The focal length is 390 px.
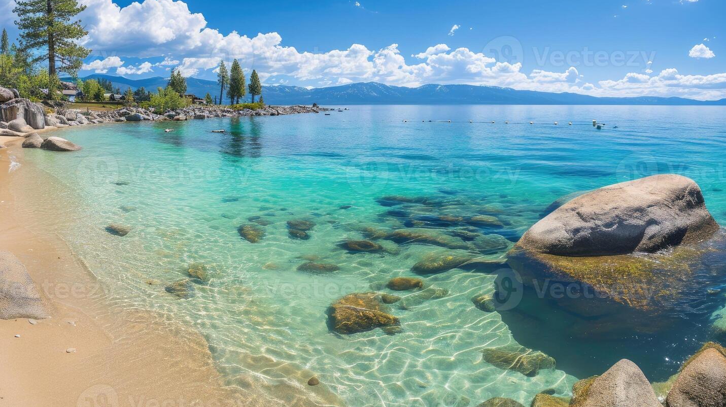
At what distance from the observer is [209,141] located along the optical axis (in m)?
41.7

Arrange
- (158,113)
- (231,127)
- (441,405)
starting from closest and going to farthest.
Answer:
1. (441,405)
2. (231,127)
3. (158,113)

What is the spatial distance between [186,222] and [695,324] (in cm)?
1376

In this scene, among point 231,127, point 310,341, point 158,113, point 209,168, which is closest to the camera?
point 310,341

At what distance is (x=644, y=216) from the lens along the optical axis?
1053 cm

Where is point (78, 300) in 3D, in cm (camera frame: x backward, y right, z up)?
(-756, -579, -196)

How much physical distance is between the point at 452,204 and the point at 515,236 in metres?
4.44

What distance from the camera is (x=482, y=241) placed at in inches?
493

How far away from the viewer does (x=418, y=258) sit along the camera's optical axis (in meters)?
11.1

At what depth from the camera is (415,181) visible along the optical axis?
2300 cm

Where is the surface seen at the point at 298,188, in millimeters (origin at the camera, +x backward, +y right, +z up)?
(-20063, -3439, 809)

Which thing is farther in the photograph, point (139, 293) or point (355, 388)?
point (139, 293)

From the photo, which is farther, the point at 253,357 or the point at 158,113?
the point at 158,113

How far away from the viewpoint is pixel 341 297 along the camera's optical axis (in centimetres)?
888

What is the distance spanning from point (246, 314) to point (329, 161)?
77.3 feet

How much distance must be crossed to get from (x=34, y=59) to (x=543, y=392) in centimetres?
7430

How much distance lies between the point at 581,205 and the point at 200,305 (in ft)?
32.5

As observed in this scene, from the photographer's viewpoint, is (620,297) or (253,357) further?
(620,297)

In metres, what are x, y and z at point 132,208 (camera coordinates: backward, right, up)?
(-14.37, -8.91, -0.17)

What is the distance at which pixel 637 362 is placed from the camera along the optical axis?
6927 mm

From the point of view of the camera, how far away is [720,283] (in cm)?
951

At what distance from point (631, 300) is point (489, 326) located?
305 cm

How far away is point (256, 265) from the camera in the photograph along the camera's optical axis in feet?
33.7
